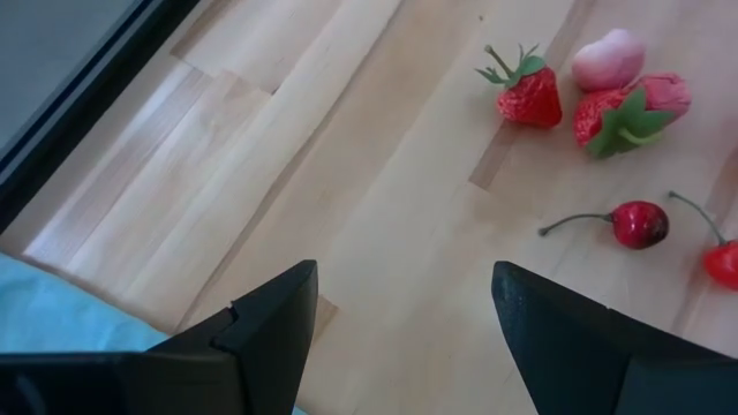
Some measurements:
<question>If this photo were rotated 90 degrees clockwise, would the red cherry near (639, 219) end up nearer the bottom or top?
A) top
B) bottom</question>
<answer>B</answer>
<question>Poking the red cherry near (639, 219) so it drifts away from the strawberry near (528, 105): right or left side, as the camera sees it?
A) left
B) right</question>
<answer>A</answer>
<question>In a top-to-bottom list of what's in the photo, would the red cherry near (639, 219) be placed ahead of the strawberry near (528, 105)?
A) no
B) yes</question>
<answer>A</answer>
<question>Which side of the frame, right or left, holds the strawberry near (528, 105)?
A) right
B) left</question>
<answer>A</answer>
